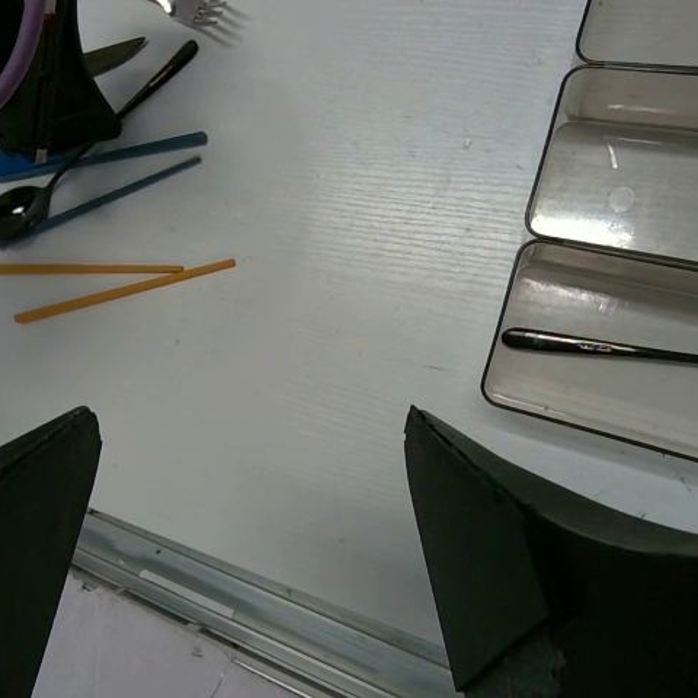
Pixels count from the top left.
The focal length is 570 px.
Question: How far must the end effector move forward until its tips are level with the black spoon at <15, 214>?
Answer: approx. 0.270 metres

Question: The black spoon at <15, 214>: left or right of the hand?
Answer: left

